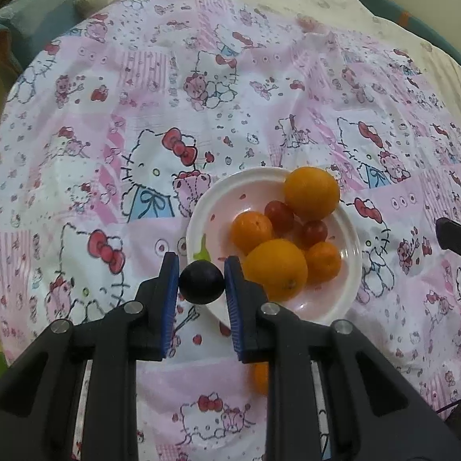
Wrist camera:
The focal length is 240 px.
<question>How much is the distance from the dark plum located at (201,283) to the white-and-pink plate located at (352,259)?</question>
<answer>About 21.1 cm</answer>
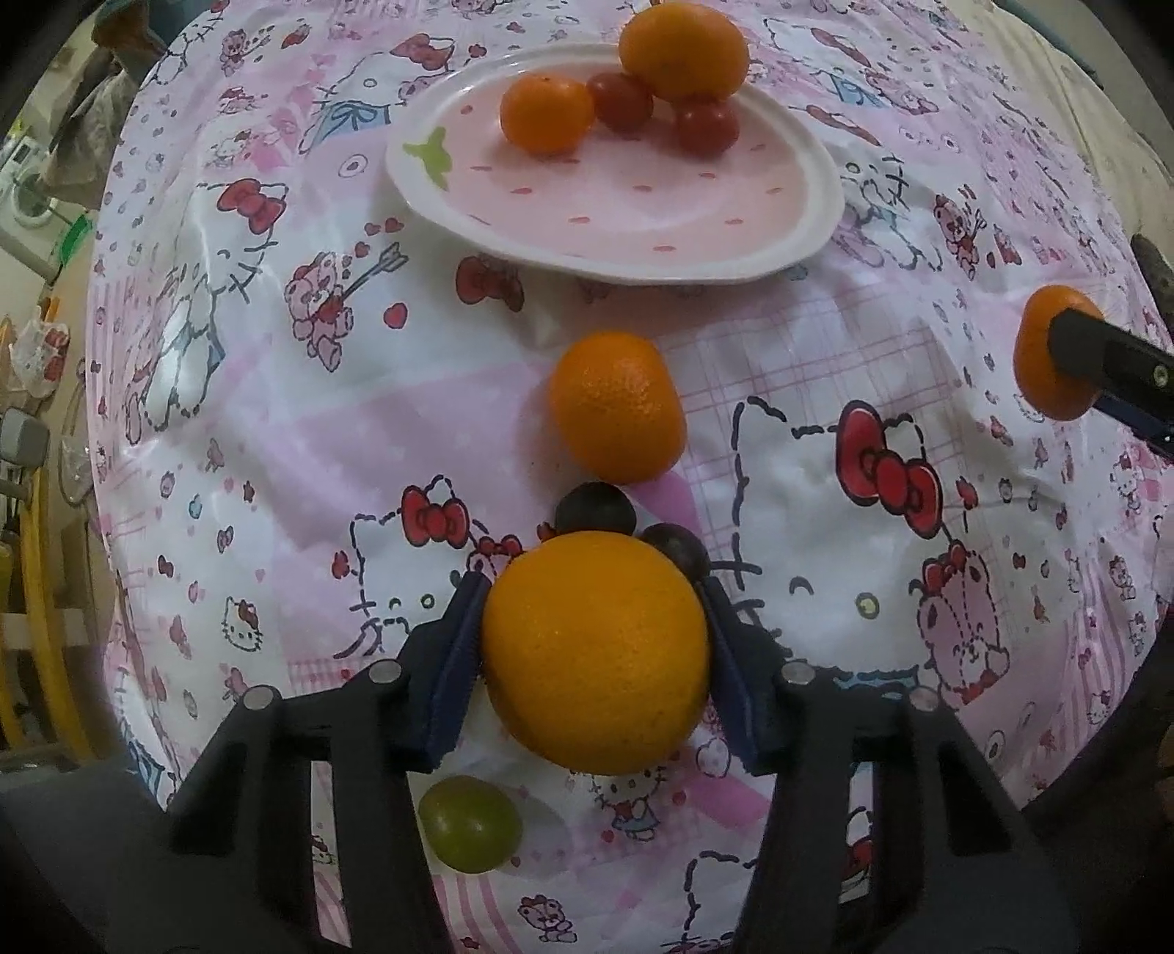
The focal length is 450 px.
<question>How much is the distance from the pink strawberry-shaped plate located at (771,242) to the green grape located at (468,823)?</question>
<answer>About 21.8 cm</answer>
